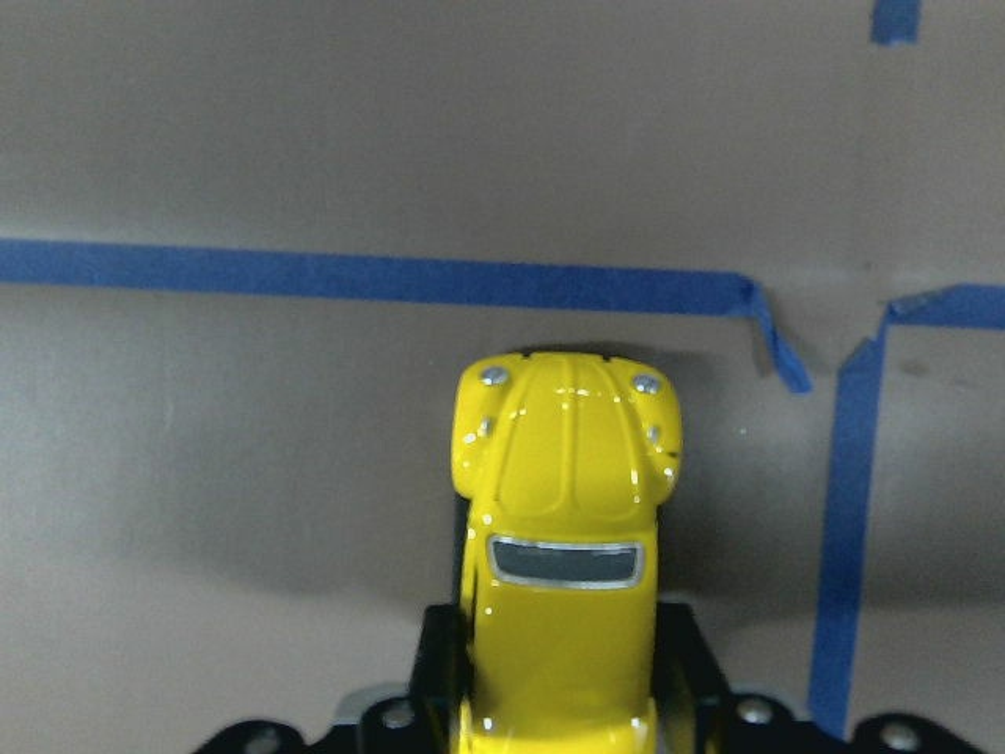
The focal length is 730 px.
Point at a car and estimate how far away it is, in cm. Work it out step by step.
Pixel: (566, 503)
Edges: (464, 552), (658, 552)
Apparent span = 658 − 464 = 194 px
True span ≈ 3.8 cm
Depth = focal length × true span ÷ apparent span = 730 × 3.8 ÷ 194 = 14.3 cm
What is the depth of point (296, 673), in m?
0.181
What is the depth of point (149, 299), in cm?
17.1
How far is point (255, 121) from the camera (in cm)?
16.6
